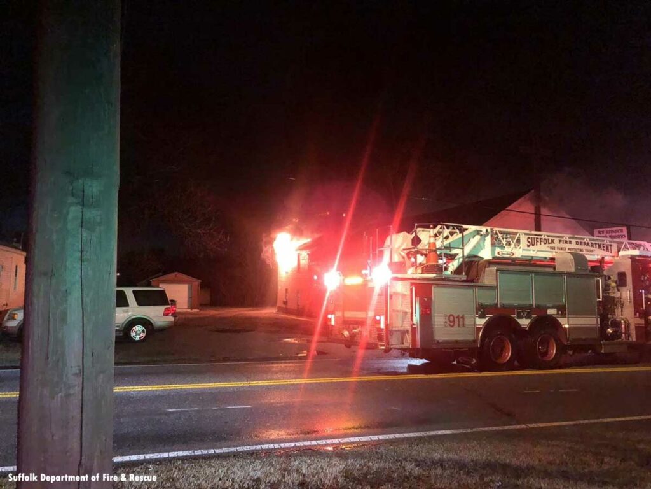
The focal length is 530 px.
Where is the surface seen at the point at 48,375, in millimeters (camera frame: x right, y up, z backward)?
(-1073, -507, -2053)

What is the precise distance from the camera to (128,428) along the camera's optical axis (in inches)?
262

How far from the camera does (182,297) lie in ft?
139

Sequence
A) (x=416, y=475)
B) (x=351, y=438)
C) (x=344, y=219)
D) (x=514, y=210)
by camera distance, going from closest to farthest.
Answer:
1. (x=416, y=475)
2. (x=351, y=438)
3. (x=514, y=210)
4. (x=344, y=219)

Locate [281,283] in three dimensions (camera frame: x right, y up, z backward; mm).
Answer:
(-3430, -2985, -41094)

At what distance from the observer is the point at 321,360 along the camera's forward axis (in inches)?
534

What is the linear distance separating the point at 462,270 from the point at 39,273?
37.6 ft

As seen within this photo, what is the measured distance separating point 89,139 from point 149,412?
6.16 m

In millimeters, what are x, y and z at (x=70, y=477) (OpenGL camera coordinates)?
(-1002, -917, -2084)

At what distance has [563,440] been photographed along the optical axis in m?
5.94

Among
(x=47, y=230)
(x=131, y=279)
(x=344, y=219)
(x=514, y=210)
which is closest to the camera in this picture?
(x=47, y=230)

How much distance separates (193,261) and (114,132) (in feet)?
212

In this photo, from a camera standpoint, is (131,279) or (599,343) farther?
(131,279)

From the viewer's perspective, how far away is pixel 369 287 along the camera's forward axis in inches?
470

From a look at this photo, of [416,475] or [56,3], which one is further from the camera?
[416,475]

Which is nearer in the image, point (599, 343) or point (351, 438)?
point (351, 438)

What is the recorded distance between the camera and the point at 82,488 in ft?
6.88

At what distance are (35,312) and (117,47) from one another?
1181mm

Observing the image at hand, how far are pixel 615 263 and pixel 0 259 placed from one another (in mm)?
23019

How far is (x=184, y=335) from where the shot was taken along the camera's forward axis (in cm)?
1972

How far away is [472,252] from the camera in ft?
43.5

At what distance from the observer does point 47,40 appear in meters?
2.14

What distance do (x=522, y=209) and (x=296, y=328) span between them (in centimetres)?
1302
